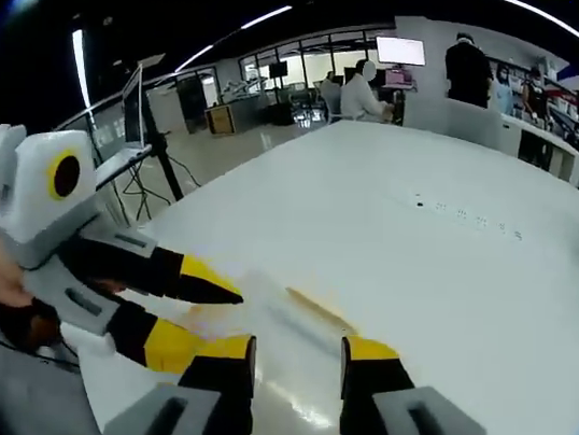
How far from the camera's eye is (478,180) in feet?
1.295

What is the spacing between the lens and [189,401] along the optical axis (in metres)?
0.046

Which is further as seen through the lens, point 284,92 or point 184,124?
point 184,124

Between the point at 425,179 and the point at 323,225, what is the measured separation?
27.2cm

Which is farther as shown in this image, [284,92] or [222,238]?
[284,92]

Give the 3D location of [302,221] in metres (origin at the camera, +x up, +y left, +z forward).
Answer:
(-0.006, -0.022, 0.370)

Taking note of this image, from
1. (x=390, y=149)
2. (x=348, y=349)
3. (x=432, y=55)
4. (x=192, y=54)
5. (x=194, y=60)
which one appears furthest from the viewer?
(x=194, y=60)

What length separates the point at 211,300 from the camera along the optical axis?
0.140 metres

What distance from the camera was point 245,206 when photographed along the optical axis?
1.452ft

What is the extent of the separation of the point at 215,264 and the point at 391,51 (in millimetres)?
2810

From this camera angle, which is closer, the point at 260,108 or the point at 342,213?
the point at 342,213

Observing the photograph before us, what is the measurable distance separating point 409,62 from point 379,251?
9.029ft

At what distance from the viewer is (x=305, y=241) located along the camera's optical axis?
1.071 feet

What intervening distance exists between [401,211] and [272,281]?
239 mm

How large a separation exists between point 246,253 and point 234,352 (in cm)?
24.4

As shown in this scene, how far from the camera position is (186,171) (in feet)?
9.532

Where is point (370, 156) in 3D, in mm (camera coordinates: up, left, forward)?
(162, -213, 554)

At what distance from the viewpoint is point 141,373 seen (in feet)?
0.577

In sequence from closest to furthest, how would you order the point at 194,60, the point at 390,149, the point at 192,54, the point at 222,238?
the point at 222,238 < the point at 390,149 < the point at 192,54 < the point at 194,60

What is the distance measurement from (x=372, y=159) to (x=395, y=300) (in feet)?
1.347

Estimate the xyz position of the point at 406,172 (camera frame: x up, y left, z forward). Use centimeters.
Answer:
(10.3, -26.3, 45.6)

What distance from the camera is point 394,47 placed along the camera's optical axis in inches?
71.96

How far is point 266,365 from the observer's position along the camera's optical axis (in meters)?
0.185
